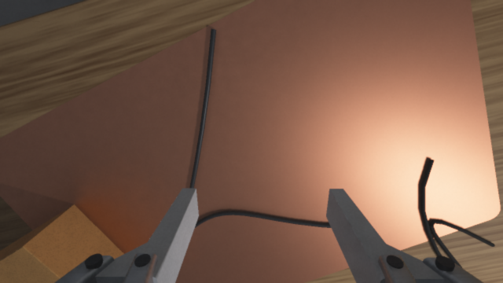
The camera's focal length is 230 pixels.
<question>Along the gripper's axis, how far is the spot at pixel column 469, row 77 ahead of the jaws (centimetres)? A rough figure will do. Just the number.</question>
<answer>19</answer>
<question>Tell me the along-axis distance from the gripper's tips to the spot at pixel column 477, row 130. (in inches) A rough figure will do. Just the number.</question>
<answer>8</answer>
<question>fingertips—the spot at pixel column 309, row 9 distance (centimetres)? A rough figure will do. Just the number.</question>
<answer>23</answer>
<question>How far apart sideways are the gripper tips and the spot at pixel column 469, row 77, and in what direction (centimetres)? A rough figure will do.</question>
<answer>right 25</answer>
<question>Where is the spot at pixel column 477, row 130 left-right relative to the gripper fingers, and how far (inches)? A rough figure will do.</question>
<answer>right 11</answer>
